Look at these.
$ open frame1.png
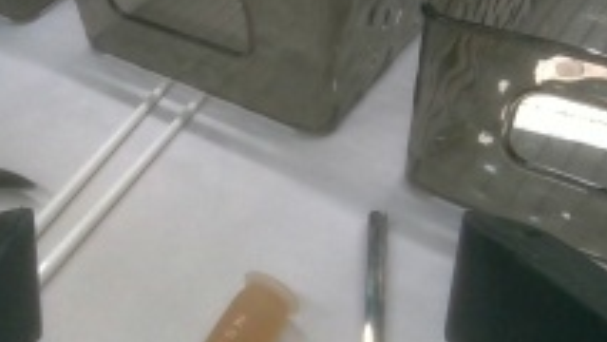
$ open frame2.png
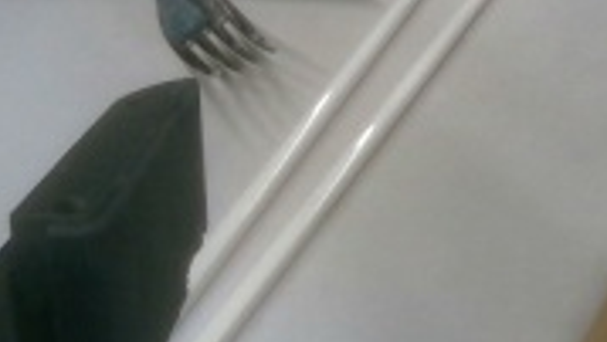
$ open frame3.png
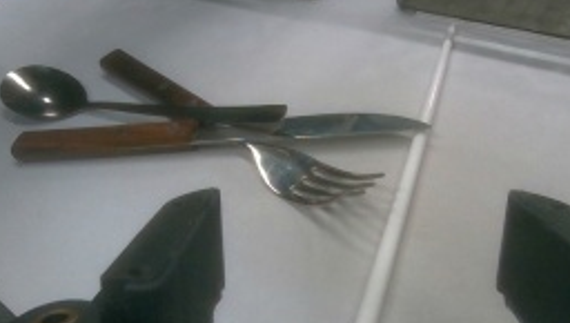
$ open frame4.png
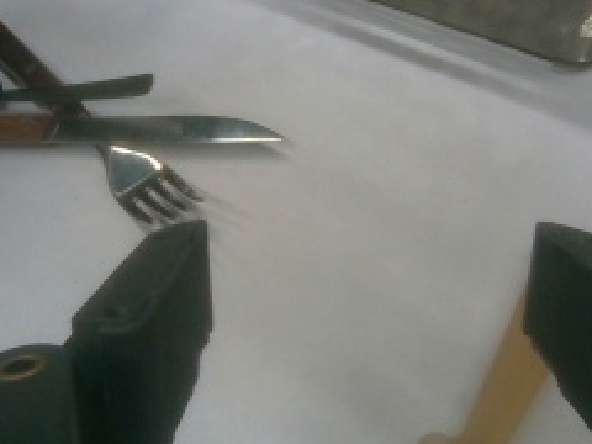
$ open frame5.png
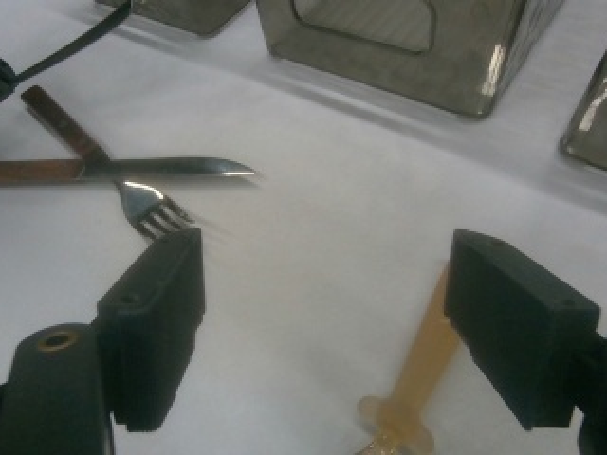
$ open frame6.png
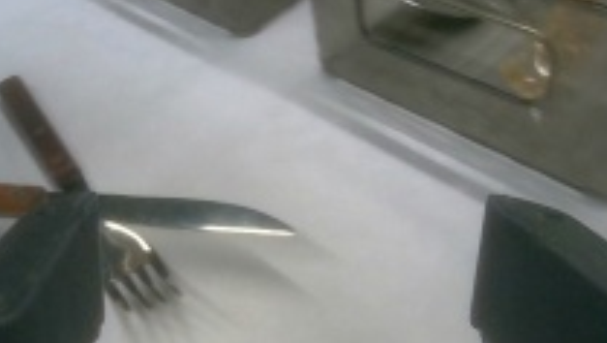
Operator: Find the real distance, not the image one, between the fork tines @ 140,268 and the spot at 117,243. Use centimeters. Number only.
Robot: 1.8
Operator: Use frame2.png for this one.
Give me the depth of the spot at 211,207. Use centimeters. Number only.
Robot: 21.3
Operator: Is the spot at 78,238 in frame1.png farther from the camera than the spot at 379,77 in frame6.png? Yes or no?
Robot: no
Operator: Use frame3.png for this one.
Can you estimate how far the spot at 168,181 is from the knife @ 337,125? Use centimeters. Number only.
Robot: 8.0
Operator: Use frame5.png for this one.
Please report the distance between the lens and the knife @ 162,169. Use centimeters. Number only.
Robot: 22.6
